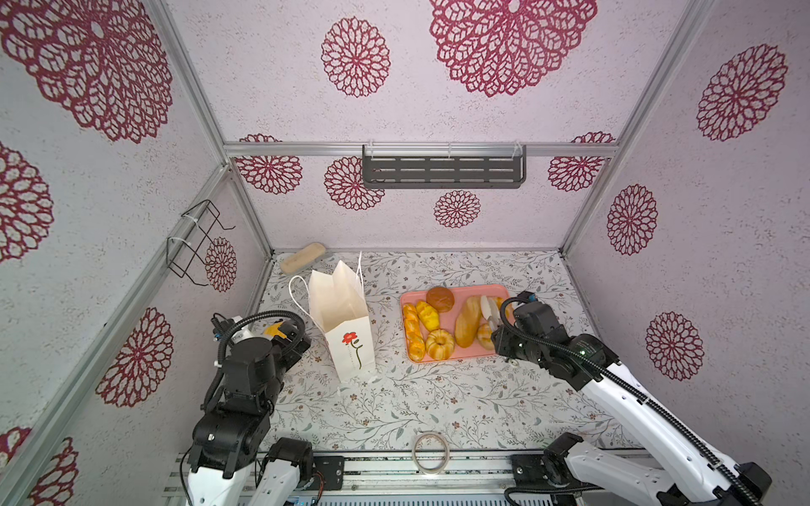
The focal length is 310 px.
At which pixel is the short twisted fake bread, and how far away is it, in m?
(429, 315), 1.006 m
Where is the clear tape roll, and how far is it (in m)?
(446, 445), 0.780 m
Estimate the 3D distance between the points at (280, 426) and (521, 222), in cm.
104.7
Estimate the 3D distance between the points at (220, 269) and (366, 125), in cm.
62.2
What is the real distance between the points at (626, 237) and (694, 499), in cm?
75.5
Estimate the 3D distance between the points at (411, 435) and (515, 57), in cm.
99.1
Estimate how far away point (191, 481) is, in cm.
41.1
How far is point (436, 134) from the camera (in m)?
0.932
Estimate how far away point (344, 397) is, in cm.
87.7
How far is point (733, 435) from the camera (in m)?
0.651
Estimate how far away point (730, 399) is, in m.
0.660
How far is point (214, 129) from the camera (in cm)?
88.5
